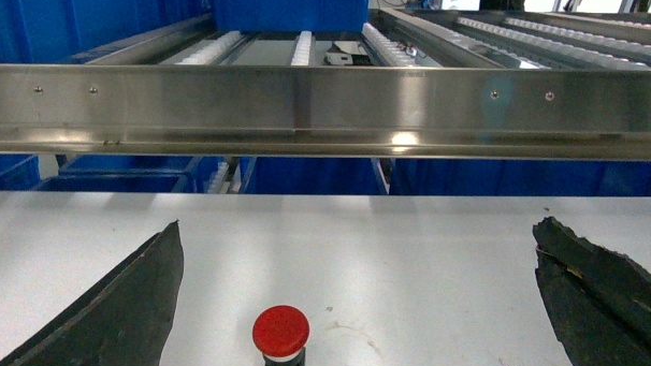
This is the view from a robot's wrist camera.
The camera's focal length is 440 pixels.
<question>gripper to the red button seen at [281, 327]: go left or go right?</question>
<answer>Left.</answer>
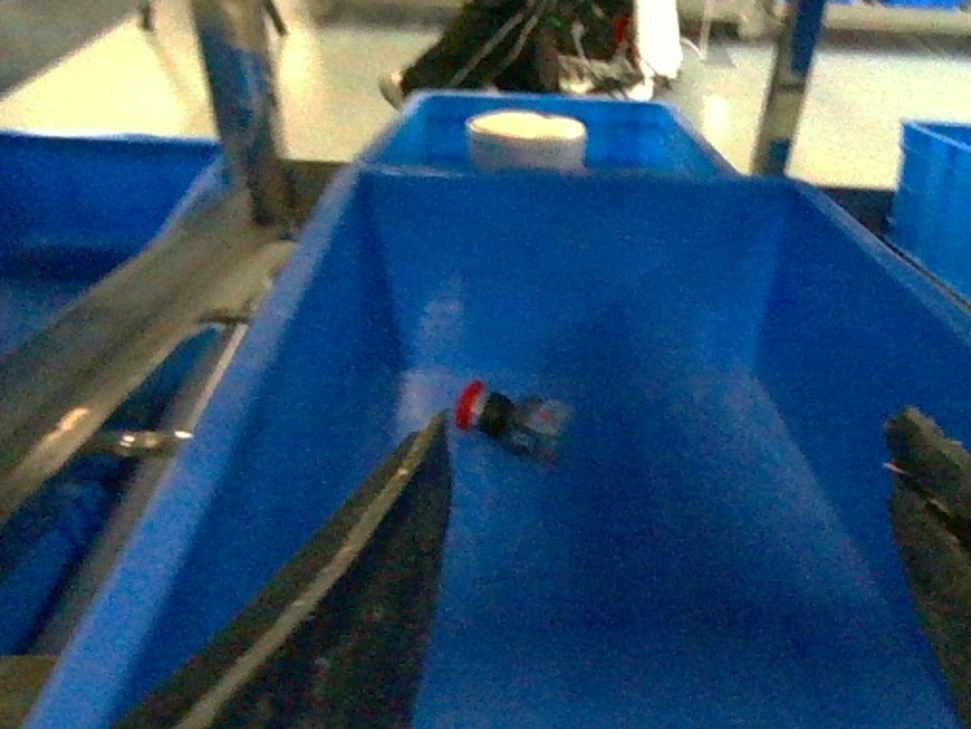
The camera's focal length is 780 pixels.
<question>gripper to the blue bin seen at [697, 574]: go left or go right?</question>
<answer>Right.</answer>
